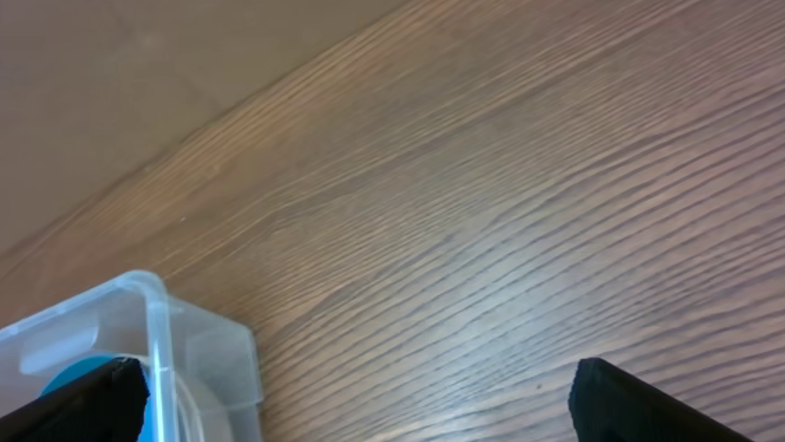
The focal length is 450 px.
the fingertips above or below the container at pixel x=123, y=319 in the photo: below
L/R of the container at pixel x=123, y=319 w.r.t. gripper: left
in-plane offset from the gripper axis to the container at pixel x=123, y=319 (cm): left: 17.8, then down: 14.3
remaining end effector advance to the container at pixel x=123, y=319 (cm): 21.0
